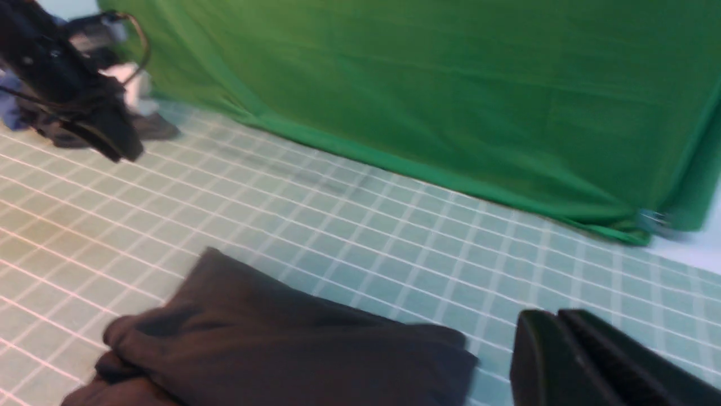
<question>Hey, which is nearer the camera, the point at x=374, y=310 or the point at x=21, y=69?</question>
<answer>The point at x=21, y=69, it seems.</answer>
<question>which is deeper the point at x=275, y=324 or the point at x=320, y=91</question>
<answer>The point at x=320, y=91.</answer>
<question>Camera distance of the point at x=453, y=110 (m)? Roughly is fine.</question>
<answer>It's 0.77 m away.</answer>
<question>Depth of the point at x=394, y=145 from the viewer (m)? Roughly is fine.</question>
<answer>Maybe 0.85 m.</answer>
